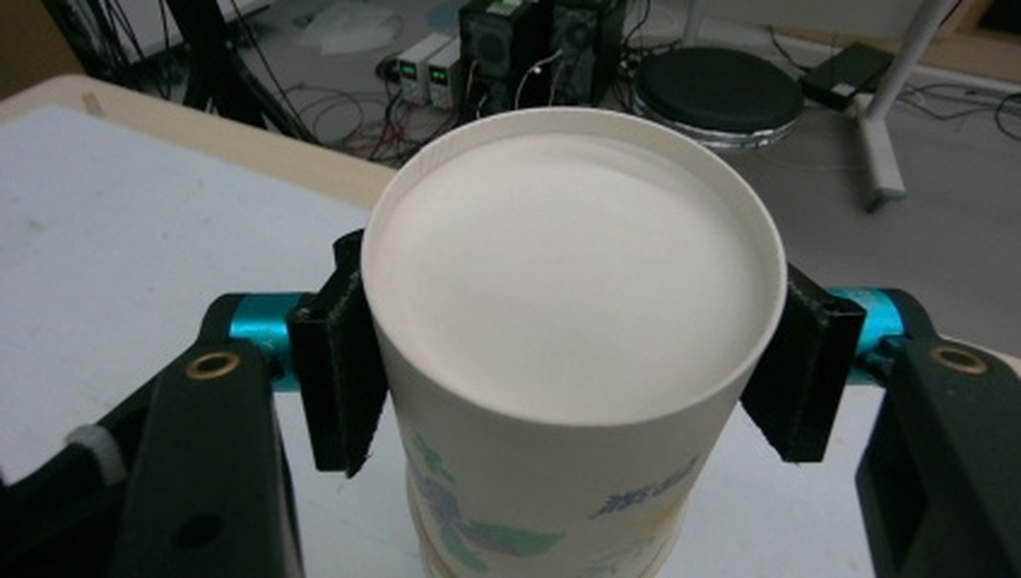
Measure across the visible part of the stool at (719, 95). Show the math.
True size ≈ 30.5 cm
Opposite edges: (645, 60), (789, 129)
Apparent size = √((789 - 645)² + (129 - 60)²) = 160 px
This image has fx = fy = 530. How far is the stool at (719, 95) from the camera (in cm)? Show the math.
Depth = focal length · true size / apparent size = 530 · 30.5 / 160 = 101.0 cm
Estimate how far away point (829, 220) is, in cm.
141.1
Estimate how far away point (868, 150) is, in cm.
150.7
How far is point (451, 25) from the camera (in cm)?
219.7
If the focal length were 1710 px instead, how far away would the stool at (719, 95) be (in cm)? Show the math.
Depth = focal length · true size / apparent size = 1710 · 30.5 / 160 = 326.0 cm
